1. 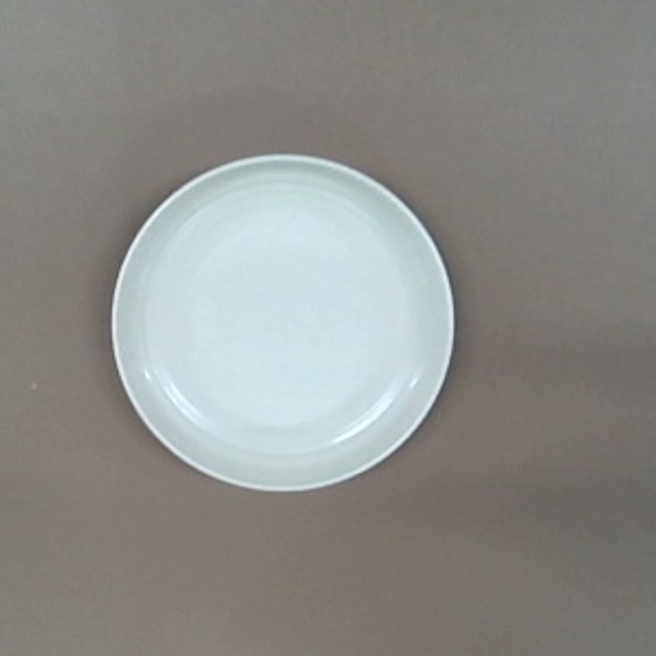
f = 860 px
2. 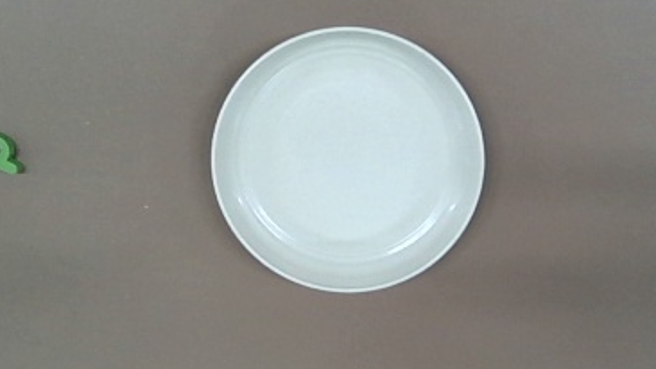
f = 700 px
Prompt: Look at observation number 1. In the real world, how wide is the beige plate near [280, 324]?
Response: 7.8 inches

